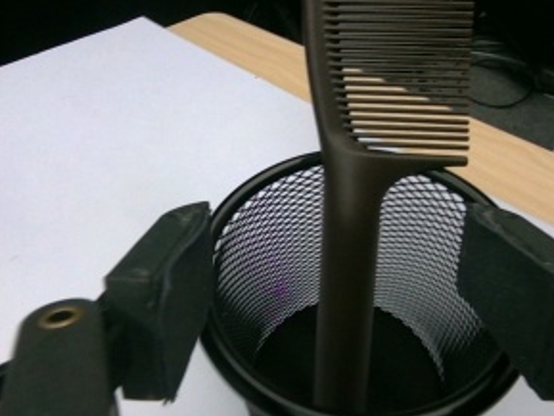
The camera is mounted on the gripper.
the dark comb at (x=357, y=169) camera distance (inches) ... 3.6
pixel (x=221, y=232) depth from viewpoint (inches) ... 4.8
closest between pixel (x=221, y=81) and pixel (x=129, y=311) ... pixel (x=129, y=311)
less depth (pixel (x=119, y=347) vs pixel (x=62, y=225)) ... pixel (x=119, y=347)
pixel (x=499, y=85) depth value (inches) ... 58.9
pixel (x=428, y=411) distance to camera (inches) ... 3.3
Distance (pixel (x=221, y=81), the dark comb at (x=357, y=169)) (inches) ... 12.2
